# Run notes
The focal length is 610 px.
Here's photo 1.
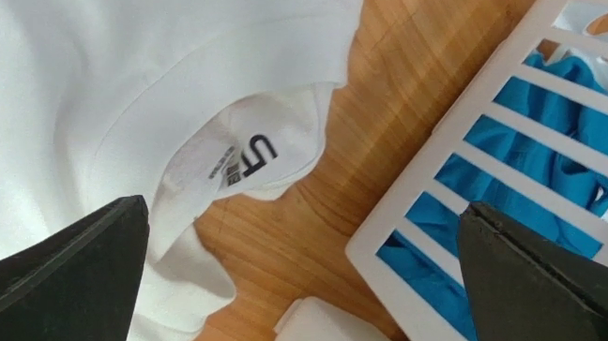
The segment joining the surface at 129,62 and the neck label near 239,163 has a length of 5.3 cm.
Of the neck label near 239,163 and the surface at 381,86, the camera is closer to the neck label near 239,163.
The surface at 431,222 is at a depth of 25.1 cm.
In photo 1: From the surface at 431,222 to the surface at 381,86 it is 6.4 cm.
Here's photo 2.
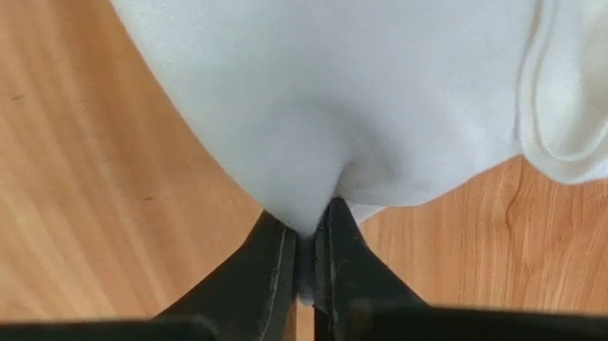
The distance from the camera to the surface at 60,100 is 15.4 cm.
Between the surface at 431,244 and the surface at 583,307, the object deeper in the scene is the surface at 583,307.
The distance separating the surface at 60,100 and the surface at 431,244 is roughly 14.0 cm.
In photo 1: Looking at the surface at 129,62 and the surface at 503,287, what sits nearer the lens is the surface at 503,287.
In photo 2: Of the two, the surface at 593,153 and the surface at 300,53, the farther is the surface at 593,153.
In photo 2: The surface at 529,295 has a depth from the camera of 26.5 cm.
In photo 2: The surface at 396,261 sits 22.7 cm from the camera.
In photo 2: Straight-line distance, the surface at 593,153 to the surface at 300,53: 11.3 cm.
